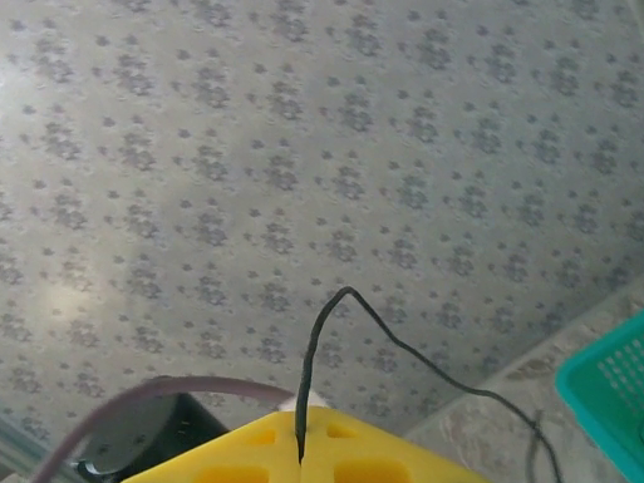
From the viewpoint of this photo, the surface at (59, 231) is 0.588 m away.
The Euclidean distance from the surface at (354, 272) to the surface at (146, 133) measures 0.322 m.
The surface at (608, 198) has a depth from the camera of 0.697 m.
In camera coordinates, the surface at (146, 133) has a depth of 0.563 m.
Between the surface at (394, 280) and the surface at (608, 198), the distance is 0.316 m.
